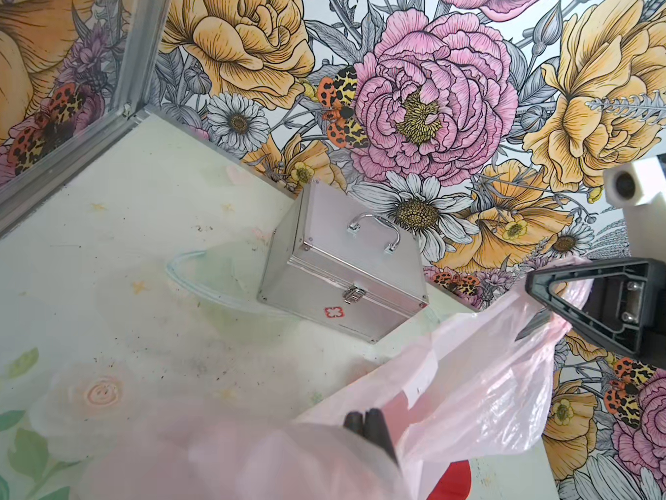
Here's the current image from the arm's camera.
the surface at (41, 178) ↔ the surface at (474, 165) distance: 29.0 in
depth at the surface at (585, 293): 9.0 in
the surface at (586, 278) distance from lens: 8.9 in
